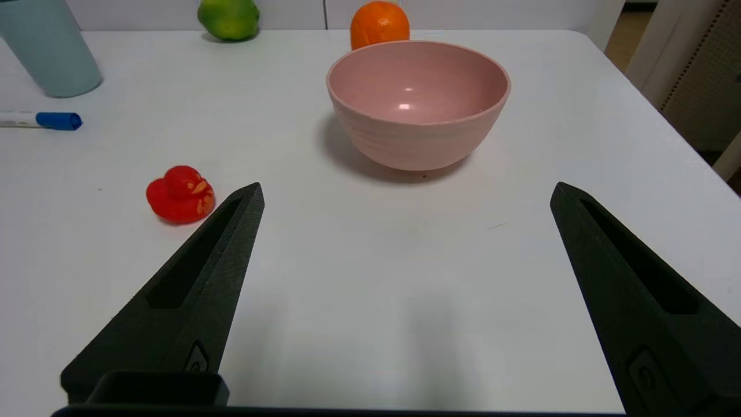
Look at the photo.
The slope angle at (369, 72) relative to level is 78 deg.
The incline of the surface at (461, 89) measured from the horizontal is 72 deg.
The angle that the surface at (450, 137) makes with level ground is 76 deg.
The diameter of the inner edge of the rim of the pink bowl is 143 mm.
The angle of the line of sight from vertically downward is 45 deg.
